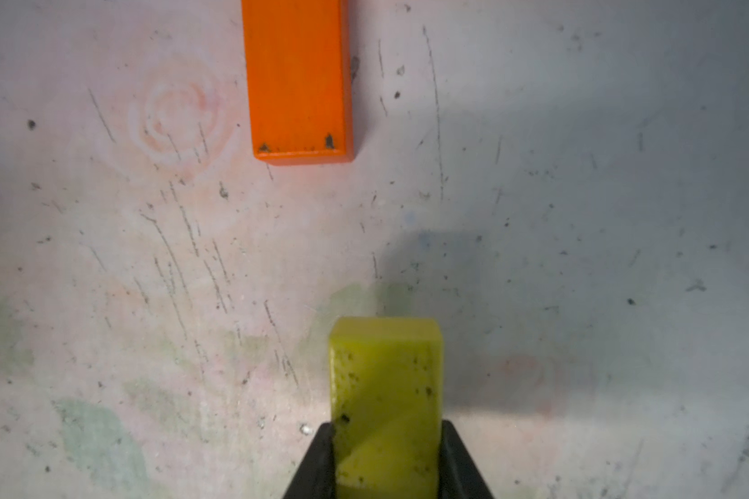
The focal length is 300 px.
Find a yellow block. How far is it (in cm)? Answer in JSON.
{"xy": [385, 351], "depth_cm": 7.5}
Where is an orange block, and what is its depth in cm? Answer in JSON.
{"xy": [295, 12], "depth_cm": 8.6}
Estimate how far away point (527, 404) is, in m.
0.11
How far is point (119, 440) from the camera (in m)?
0.13
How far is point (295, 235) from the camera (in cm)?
10.9
